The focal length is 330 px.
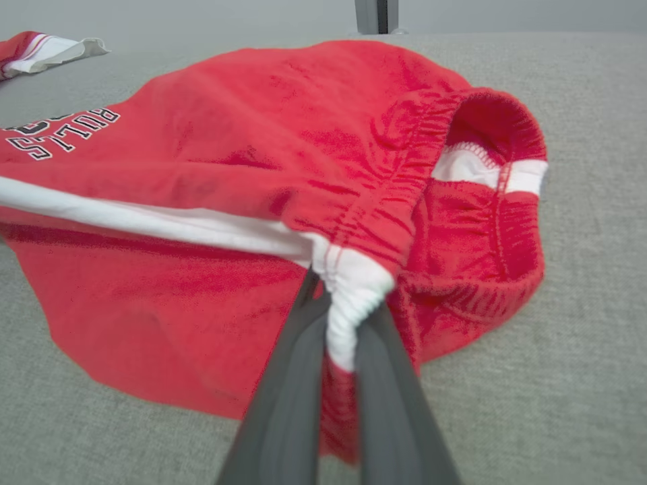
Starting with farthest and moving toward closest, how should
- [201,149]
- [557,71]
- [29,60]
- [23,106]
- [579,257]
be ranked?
[29,60]
[23,106]
[557,71]
[201,149]
[579,257]

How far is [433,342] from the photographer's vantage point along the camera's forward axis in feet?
0.382

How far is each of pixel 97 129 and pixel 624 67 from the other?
0.340m

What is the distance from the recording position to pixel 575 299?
0.119 m

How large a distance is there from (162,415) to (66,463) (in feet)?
0.136

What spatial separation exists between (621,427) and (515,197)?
0.090 meters

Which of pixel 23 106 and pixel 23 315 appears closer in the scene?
pixel 23 315

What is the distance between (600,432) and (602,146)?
0.458 feet

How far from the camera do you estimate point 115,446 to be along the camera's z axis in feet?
0.410

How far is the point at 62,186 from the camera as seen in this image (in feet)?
0.481

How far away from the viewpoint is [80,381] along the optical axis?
0.463 ft

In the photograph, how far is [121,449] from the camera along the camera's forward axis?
12.4 centimetres

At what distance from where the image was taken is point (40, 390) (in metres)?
0.143

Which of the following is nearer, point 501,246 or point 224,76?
point 501,246

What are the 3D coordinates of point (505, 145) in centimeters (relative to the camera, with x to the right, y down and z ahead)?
(8.9, -4.8, 15.7)

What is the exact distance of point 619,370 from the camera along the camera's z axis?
10.4 cm

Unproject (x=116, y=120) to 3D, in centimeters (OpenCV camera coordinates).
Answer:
(-12.3, -7.2, 20.0)

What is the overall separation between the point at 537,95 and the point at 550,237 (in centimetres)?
11.3

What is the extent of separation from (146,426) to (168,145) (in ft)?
0.417

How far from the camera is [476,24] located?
0.508 meters

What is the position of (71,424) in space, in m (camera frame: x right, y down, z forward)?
(-0.100, 0.072, 0.133)

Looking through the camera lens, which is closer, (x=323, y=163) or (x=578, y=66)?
(x=323, y=163)

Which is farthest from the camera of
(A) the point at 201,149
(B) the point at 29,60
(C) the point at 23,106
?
(B) the point at 29,60
